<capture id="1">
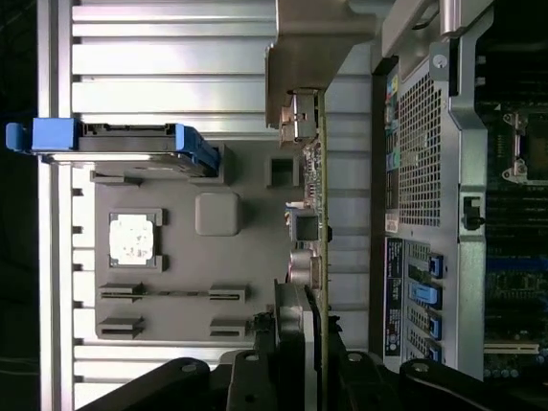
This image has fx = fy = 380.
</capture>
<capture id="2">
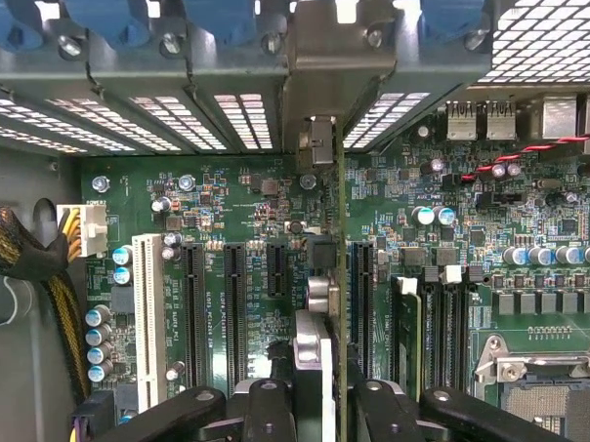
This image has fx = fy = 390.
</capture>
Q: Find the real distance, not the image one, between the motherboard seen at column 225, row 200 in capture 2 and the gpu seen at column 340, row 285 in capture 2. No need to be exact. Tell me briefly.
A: roughly 0.09 metres
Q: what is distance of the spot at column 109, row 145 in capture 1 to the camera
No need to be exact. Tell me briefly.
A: Around 0.24 metres.
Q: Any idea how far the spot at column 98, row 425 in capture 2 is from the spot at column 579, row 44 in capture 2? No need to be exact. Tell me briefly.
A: It comes to 0.24 metres.
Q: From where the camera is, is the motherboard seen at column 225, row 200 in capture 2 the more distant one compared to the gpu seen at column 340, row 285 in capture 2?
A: yes
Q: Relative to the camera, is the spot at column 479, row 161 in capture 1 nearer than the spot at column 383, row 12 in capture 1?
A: yes
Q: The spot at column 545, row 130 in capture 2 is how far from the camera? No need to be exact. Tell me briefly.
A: About 0.16 metres from the camera.
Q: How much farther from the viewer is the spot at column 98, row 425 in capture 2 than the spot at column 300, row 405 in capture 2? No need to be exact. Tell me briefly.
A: Around 0.06 metres, I think.
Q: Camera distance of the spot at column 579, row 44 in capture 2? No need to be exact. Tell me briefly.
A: Maybe 0.12 metres.
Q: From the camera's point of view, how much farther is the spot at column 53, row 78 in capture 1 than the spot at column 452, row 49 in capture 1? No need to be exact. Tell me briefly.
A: Estimated 0.16 metres.
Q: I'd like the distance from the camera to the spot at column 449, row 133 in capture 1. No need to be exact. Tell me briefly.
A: I'd estimate 0.24 metres.
